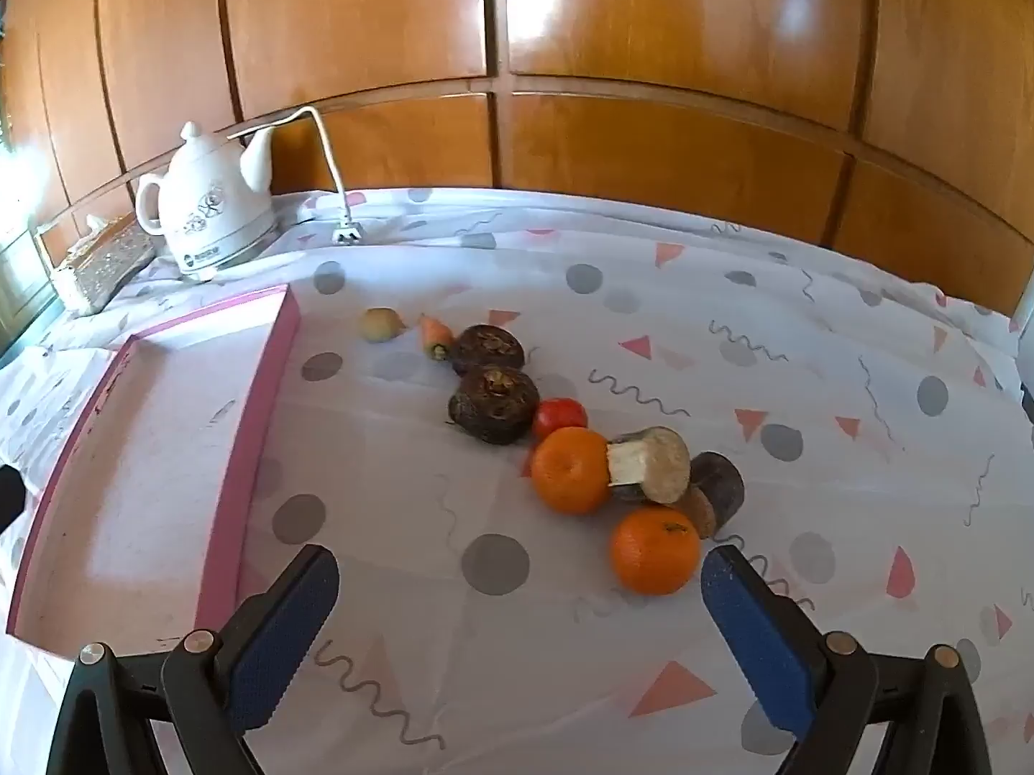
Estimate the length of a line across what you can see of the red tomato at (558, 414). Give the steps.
Physical span ≈ 2.7 cm
Opposite edges: (533, 422), (583, 408)
Span in pixels = sqrt((583 - 533)^2 + (422 - 408)^2) = 52 px
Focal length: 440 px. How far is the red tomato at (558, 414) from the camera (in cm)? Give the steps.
Depth = focal length * physical span / span in pixels = 440 * 2.7 / 52 = 22.8 cm
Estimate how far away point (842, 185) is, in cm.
34.3
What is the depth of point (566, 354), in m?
0.304
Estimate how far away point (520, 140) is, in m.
0.419
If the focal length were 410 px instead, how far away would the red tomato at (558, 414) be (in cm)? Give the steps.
Depth = focal length * physical span / span in pixels = 410 * 2.7 / 52 = 21.3 cm
